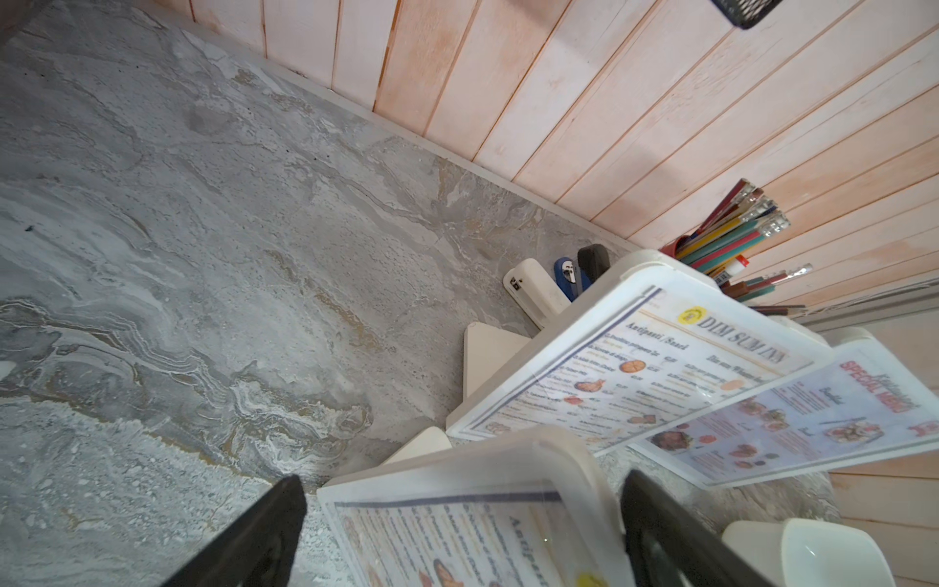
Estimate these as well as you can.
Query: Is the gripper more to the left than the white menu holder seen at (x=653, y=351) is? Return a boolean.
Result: True
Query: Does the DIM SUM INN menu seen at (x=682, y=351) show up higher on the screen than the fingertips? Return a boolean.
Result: True.
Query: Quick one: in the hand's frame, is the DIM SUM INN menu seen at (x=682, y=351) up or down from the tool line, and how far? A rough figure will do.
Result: It's 2 cm down in the gripper's frame.
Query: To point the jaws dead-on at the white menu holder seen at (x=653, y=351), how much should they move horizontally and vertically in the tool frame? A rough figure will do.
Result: Shift 11 cm right and 2 cm down.
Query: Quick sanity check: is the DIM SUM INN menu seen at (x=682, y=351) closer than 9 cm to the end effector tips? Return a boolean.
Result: False
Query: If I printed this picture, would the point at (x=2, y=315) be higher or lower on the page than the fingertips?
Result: The point at (x=2, y=315) is higher in the picture.
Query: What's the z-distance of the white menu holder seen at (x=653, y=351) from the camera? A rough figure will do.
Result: Close to 19 cm.
